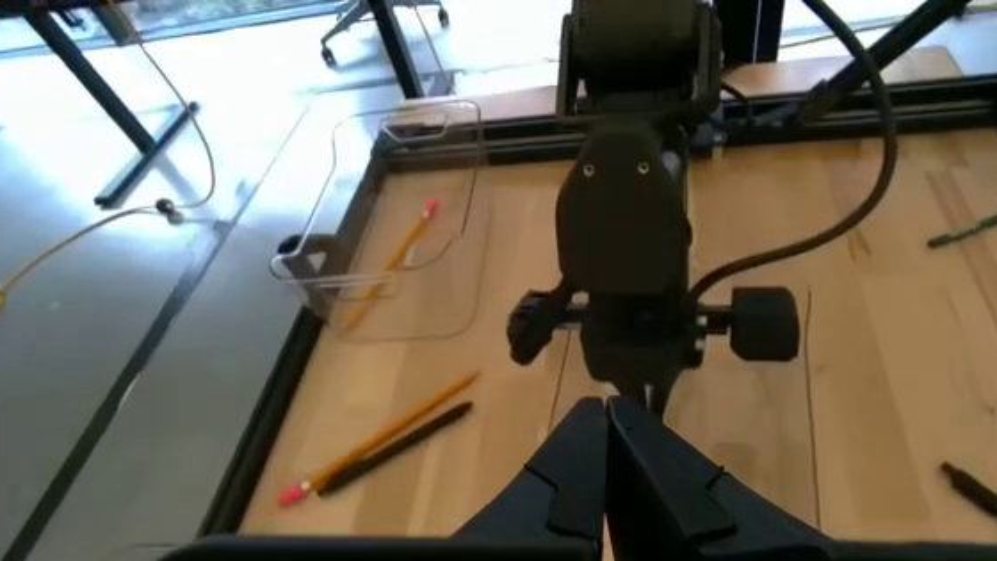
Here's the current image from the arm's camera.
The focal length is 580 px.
How far left/right must the TCP travel to sit in line with the black pen at (972, 490) in cm? Count right as positive. +27.8
Is the black pen at (972, 490) beyond where the jaws end up after a 40 centimetres advance along their pointing direction? nope
